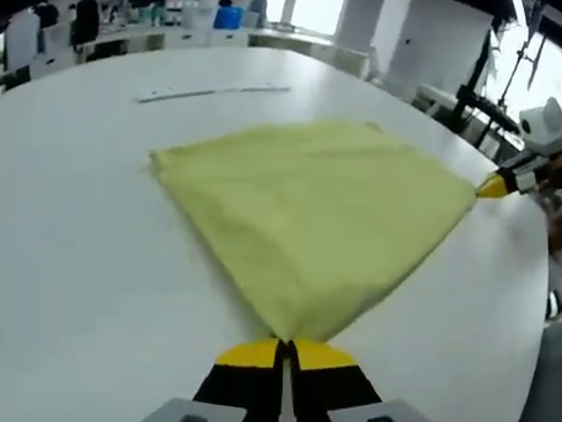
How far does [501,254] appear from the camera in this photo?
0.231 meters

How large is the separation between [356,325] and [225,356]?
0.088m

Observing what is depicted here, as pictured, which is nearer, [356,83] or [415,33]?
[356,83]

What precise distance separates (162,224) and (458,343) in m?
0.235

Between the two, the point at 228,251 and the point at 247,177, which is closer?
the point at 228,251

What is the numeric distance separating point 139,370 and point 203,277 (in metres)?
0.071

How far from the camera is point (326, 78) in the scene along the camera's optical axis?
2.146 ft

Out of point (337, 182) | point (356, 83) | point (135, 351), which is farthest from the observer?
point (356, 83)

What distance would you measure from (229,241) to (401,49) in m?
4.829

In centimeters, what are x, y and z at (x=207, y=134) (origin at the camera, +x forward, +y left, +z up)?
(28.5, 8.5, 8.9)

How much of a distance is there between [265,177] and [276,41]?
2.704 metres

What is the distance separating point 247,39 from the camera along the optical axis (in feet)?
6.660

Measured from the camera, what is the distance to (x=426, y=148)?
41.6 cm

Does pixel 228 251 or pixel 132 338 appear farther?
pixel 228 251

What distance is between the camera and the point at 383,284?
0.167 metres

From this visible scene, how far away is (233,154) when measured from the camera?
10.05 inches

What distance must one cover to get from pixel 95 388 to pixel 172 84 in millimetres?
478

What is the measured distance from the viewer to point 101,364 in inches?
3.83

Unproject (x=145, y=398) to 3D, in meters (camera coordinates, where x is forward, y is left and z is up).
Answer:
(0.092, 0.068, -0.091)

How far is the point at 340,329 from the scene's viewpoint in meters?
0.139

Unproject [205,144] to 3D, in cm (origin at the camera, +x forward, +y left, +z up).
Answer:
(25.6, 7.7, 6.9)

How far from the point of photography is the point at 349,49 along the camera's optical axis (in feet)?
8.949

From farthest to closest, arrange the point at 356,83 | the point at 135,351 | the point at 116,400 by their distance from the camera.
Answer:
the point at 356,83
the point at 135,351
the point at 116,400
